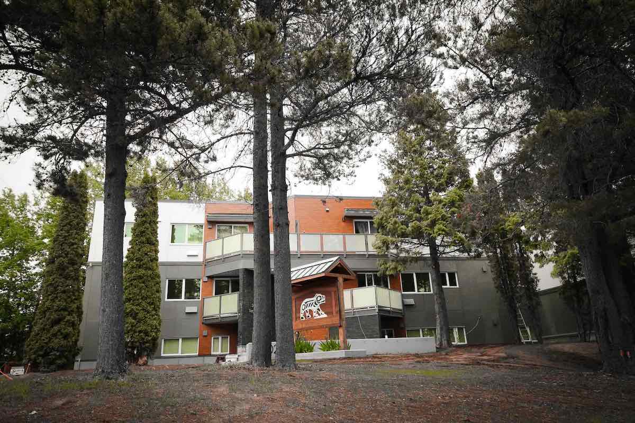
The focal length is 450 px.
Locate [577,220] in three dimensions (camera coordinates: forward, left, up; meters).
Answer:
(9.42, -5.47, -0.20)

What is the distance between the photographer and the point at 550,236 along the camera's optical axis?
15.6 meters

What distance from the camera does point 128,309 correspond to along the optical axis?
19.5m

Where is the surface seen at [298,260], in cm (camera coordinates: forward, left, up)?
(2219, 93, -243)

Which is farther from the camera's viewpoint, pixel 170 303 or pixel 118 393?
pixel 170 303

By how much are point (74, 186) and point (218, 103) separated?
5080 mm

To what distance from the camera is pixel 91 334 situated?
21016mm

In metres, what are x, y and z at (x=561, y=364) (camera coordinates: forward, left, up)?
(13.20, -7.22, -4.53)

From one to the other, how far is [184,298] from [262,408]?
1795 centimetres

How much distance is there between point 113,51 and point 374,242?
16.2 meters

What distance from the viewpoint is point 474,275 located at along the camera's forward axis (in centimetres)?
2534

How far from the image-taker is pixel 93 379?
23.9ft

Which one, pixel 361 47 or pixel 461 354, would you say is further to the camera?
pixel 461 354

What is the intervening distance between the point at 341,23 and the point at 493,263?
53.7ft

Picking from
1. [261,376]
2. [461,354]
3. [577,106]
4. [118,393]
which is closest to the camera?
[118,393]

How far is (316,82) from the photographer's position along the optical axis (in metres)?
8.20

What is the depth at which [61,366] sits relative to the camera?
18.8 meters

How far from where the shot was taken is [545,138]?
27.8 feet

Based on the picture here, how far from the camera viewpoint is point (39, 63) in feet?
22.6

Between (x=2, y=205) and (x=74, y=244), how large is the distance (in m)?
11.0

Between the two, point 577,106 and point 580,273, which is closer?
point 577,106

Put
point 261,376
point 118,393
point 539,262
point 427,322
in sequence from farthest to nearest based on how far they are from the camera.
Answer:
point 427,322 → point 539,262 → point 261,376 → point 118,393

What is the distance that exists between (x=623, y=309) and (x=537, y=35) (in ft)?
22.6
